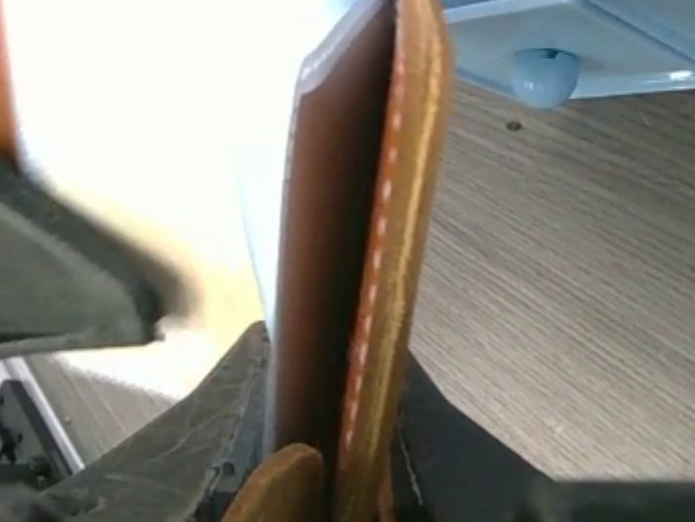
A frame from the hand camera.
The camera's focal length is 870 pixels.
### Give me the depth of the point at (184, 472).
Its depth is about 83 mm.

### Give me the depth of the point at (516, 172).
Its depth is about 299 mm.

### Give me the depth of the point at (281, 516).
Its depth is about 86 mm.

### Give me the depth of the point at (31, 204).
Its depth is about 157 mm.

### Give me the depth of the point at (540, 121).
Its depth is about 294 mm.

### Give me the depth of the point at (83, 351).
Its depth is about 165 mm.

